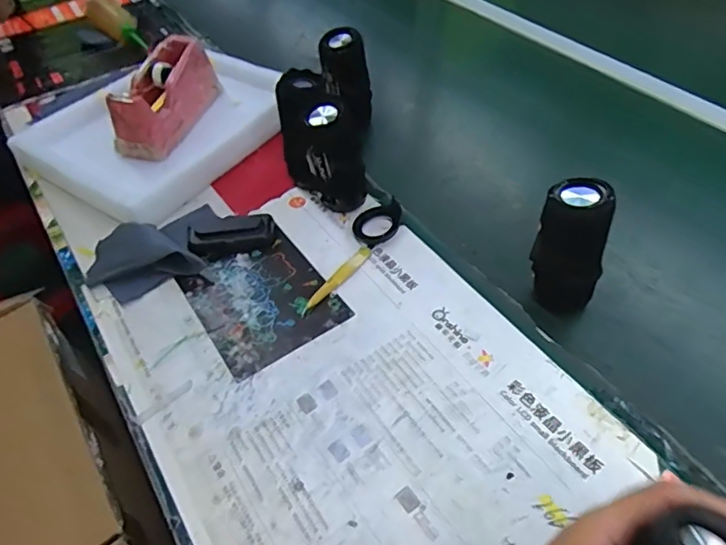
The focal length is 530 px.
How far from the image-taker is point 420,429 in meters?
0.503

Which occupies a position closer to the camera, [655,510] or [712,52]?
[655,510]

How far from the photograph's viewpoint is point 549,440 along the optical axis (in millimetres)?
487

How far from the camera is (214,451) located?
19.78 inches

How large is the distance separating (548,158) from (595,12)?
2.679 feet

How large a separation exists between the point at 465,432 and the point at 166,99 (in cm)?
62.3

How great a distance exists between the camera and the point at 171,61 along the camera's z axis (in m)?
0.825

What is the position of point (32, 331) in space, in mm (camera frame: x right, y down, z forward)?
(-450, 80, 738)

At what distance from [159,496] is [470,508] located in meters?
0.278

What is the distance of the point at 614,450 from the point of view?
0.474 metres

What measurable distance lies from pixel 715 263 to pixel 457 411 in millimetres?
627

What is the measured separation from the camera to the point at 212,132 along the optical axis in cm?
87.8

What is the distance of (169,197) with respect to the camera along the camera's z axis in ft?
2.409

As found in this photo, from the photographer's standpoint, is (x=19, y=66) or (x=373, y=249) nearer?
(x=373, y=249)

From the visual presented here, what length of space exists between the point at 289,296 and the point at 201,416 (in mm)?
166

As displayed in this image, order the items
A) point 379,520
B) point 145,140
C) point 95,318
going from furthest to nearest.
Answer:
point 145,140 > point 95,318 > point 379,520

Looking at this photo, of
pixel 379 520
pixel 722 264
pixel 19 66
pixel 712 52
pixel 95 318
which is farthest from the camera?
pixel 712 52

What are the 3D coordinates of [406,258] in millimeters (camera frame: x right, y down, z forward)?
(53, -17, 645)

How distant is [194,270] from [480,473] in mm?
396

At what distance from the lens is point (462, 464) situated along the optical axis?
18.76 inches

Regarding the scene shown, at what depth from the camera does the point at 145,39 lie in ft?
3.790

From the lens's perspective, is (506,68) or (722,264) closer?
(722,264)

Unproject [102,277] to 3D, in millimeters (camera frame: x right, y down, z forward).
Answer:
(-318, 7, 658)
